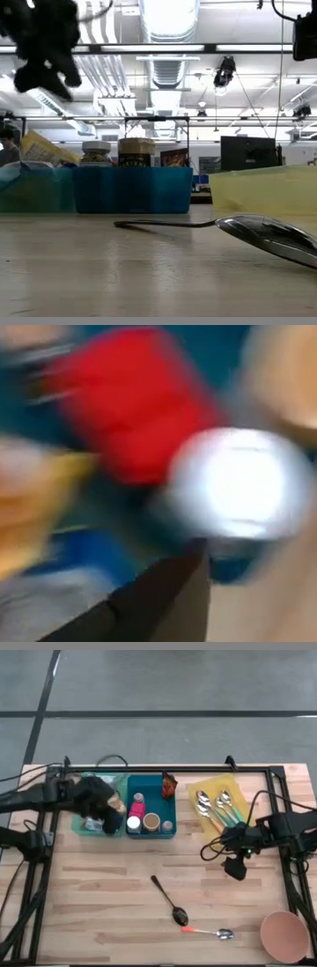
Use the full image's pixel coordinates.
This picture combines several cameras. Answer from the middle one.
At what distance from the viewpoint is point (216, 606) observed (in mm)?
281

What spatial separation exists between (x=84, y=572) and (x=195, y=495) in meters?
0.052

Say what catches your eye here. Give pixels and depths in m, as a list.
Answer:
- red-capped bottle (135, 401): 0.211 m
- white-lidded jar (243, 483): 0.183 m

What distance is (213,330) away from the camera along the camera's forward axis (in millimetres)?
317

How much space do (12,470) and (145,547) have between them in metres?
0.109

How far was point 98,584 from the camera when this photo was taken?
0.194 meters

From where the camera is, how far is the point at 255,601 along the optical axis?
284mm

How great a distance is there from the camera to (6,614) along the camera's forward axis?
0.618 feet

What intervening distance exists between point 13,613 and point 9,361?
0.122m

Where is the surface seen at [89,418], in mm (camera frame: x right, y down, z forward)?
(-28, -28, 214)

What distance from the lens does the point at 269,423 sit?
20.1cm

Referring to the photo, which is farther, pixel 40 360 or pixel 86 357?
pixel 40 360

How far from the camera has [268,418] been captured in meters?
0.199

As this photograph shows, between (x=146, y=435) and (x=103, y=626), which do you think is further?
(x=146, y=435)

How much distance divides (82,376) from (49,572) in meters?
0.082

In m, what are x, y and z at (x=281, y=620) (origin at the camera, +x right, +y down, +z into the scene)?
(0.074, 0.083, 0.283)

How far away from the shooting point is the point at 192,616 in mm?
87

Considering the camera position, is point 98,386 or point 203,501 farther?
point 98,386
